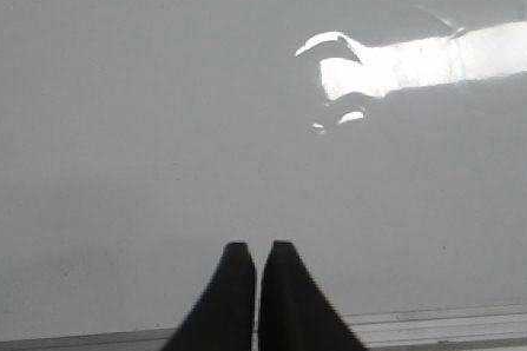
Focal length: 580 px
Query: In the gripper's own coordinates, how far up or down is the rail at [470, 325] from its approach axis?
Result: 4.3 cm down
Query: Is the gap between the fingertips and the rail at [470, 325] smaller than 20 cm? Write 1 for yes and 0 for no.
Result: 1
